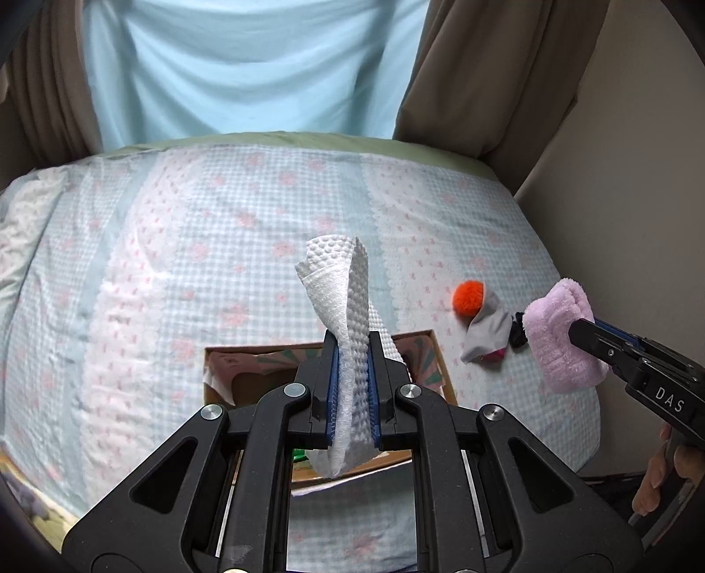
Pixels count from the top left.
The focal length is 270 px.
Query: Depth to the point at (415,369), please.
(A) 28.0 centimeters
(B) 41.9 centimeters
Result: (B) 41.9 centimeters
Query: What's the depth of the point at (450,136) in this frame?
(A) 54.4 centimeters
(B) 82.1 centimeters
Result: (B) 82.1 centimeters
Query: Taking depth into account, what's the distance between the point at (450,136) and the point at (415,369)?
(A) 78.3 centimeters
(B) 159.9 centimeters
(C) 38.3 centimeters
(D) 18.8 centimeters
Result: (A) 78.3 centimeters
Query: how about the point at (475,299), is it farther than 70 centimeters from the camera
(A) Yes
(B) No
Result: (B) No
